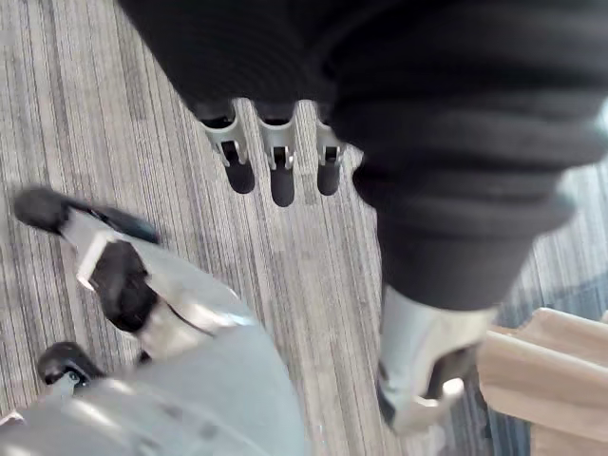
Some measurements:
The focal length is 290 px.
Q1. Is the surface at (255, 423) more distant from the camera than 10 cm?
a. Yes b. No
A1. a

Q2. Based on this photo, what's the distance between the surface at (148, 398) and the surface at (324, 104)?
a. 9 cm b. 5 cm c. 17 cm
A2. c

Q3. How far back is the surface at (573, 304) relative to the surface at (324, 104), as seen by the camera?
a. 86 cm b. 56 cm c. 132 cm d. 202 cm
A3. a

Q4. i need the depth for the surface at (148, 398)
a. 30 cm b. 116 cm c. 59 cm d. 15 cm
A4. d

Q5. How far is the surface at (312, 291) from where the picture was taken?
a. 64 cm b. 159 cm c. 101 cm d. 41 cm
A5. a

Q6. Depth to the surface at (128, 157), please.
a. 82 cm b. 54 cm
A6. b

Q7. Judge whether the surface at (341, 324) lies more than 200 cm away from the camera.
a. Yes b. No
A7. b

